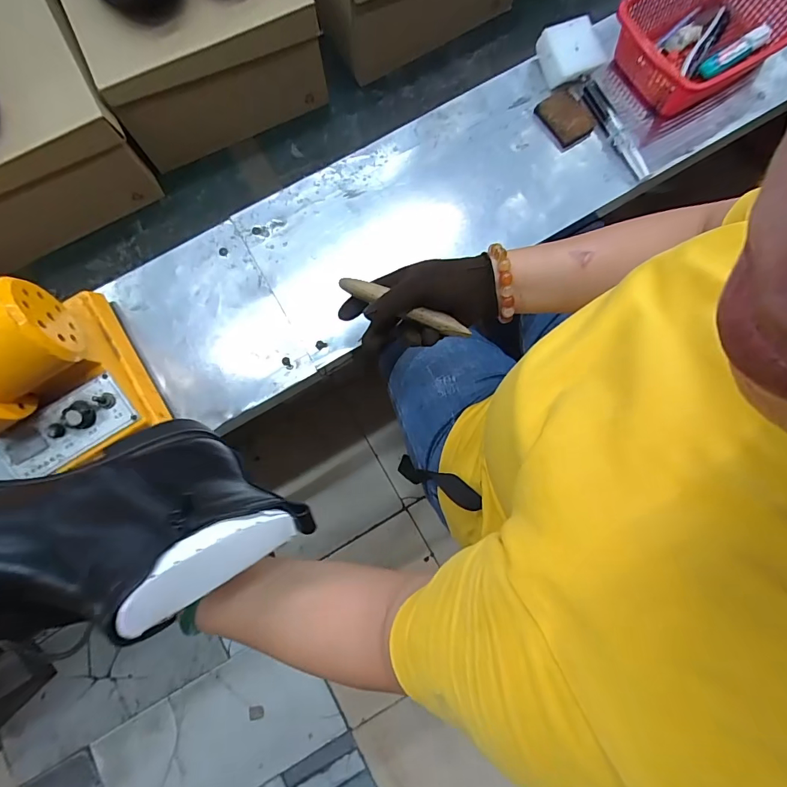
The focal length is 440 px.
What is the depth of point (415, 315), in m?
0.405
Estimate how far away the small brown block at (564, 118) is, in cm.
56.0
